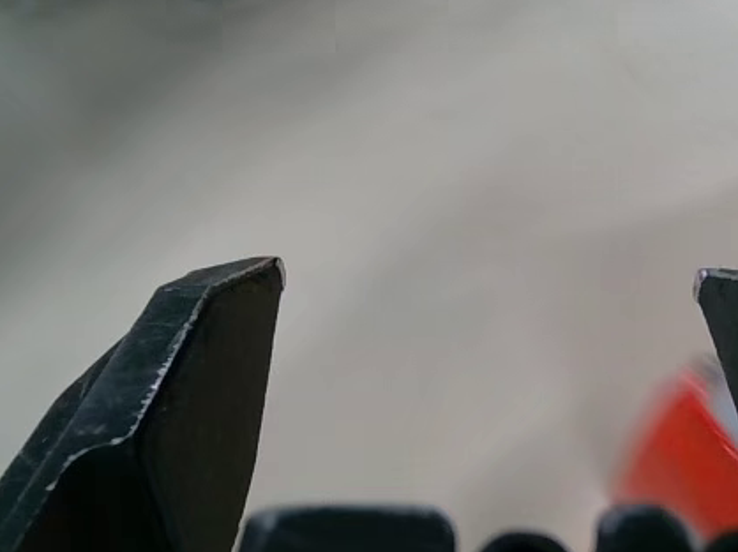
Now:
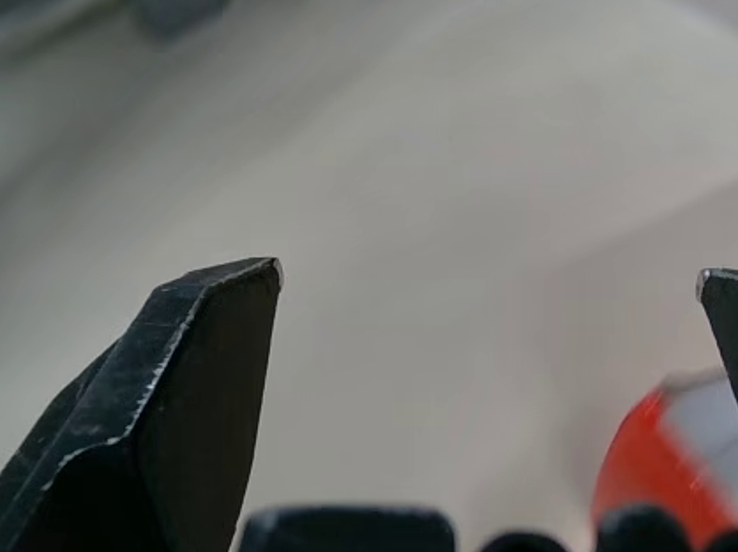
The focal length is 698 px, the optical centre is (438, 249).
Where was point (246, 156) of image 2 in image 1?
[283, 111]
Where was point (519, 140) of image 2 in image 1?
[560, 112]
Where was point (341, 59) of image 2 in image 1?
[384, 19]
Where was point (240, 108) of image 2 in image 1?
[280, 63]
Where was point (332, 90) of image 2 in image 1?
[373, 51]
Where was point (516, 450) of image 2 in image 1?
[541, 421]
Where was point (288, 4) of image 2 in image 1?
out of view
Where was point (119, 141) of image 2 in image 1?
[157, 90]
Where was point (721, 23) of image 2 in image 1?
out of view
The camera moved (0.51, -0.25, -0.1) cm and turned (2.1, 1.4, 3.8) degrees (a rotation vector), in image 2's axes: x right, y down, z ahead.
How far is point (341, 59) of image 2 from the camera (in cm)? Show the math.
Match in image 1: (384, 19)
Lens distortion: small
With the camera's turn undone = (384, 19) rotated by (-2.1, -1.4, -3.8) degrees = (353, 51)
Parallax in x = 353 - 341 = 12 px
Pixels from centre = 353 - 438 = -85 px
Depth = (focal length × move right - pixels from centre × move ahead) / parallax = (698 × 0.51 - (-85) × (-0.1)) / 12 = (355.98 - 8.5) / 12 = 347.48 / 12 = 29.0 cm
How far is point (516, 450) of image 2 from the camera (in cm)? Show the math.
Match in image 1: (541, 421)
Lens distortion: small
With the camera's turn undone = (541, 421) rotated by (-2.1, -1.4, -3.8) degrees = (537, 441)
Parallax in x = 537 - 516 = 21 px
Pixels from centre = 537 - 438 = 99 px
Depth = (focal length × move right - pixels from centre × move ahead) / parallax = (698 × 0.51 - 99 × (-0.1)) / 21 = (355.98 - (-9.9)) / 21 = 365.88 / 21 = 17.4 cm
